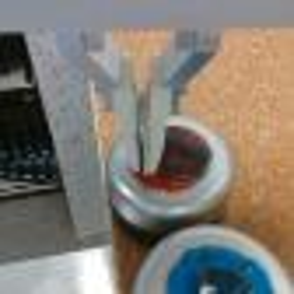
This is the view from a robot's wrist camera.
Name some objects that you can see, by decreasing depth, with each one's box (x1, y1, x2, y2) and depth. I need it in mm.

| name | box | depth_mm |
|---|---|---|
| black keyboard | [0, 119, 60, 182] | 1737 |
| white bowl | [133, 224, 294, 294] | 158 |

